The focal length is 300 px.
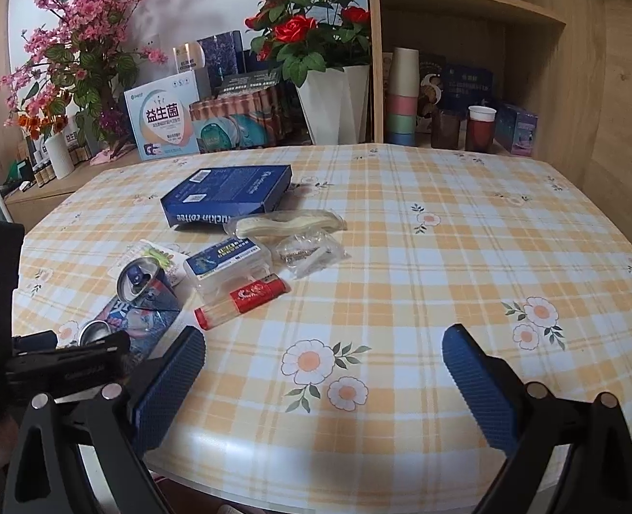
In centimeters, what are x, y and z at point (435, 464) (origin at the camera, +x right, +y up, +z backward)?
(7.2, -12.9, -13.9)

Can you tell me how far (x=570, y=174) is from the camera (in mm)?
487

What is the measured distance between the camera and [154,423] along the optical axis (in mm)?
67

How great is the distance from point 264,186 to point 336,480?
312mm

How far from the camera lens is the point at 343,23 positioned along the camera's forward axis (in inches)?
18.70

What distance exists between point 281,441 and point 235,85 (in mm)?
812

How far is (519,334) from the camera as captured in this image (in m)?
0.201

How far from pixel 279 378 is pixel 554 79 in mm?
765

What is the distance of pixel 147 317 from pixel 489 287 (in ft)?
1.052

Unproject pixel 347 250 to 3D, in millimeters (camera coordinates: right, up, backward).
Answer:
(32, 6, -309)

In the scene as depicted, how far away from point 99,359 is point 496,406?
8.34 inches

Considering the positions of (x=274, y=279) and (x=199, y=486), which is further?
(x=274, y=279)

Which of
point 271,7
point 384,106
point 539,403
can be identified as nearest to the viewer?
point 539,403

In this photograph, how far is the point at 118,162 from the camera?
0.856 m

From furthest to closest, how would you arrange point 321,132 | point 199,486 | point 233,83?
1. point 233,83
2. point 321,132
3. point 199,486

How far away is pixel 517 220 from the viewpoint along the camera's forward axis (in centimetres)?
32.9

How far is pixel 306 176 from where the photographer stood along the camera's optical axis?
1.540ft

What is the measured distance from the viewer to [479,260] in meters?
0.278

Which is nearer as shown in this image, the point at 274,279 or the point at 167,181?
the point at 274,279

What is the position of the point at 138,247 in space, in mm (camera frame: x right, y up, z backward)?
(-221, 10, -323)

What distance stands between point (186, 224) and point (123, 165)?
671mm

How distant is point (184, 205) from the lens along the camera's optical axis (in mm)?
338

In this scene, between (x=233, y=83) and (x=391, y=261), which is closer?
(x=391, y=261)
